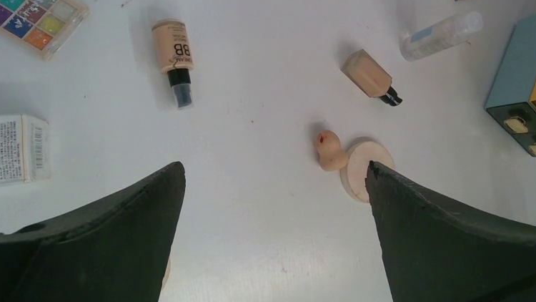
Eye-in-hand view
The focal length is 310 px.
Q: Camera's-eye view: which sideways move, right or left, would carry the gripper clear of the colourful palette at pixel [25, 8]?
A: Right
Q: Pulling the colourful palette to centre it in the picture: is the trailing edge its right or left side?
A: Left
